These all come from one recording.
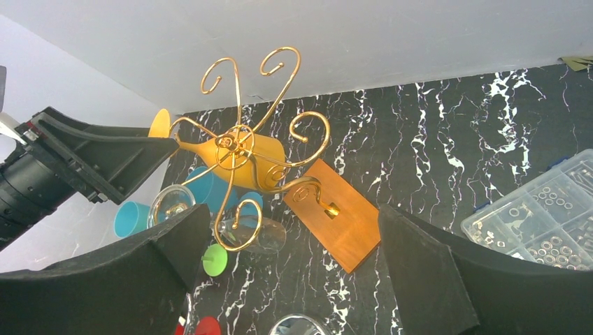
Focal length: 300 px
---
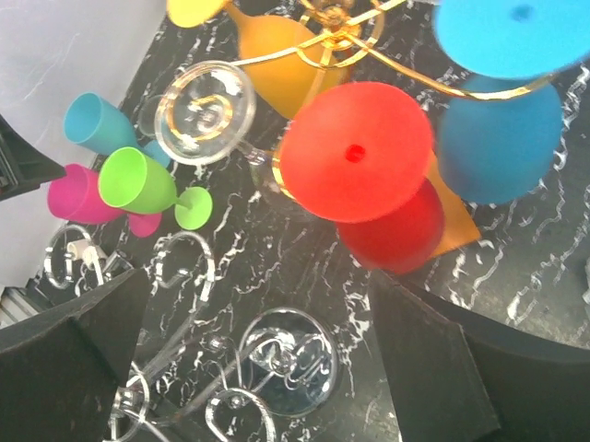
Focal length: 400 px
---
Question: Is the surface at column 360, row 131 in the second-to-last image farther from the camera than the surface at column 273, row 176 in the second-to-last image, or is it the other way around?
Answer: The surface at column 360, row 131 in the second-to-last image.

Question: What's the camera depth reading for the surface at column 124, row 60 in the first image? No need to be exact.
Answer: ~75 cm.

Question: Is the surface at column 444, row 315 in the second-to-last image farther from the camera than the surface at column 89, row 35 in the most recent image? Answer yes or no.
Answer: No.

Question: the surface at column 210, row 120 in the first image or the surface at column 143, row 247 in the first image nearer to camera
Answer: The surface at column 143, row 247 in the first image.

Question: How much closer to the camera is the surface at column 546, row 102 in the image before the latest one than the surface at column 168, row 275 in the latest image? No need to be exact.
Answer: 16 cm.

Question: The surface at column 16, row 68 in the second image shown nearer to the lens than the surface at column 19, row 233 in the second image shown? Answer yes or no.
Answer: Yes.

